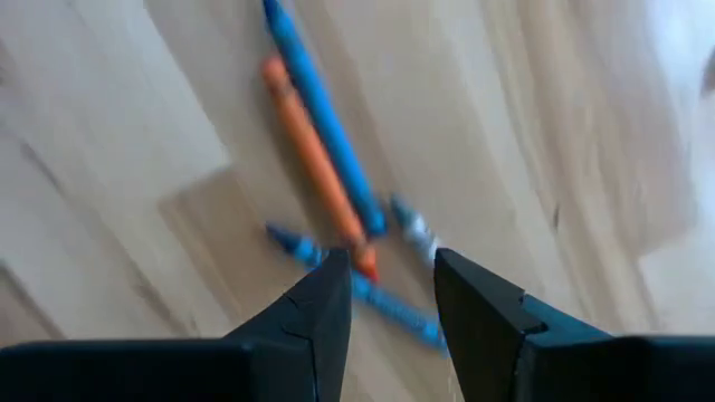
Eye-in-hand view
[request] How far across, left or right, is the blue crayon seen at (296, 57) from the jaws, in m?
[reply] Best guess: 0.033 m left.
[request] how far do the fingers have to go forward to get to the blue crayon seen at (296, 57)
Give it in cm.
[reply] About 3.4 cm.
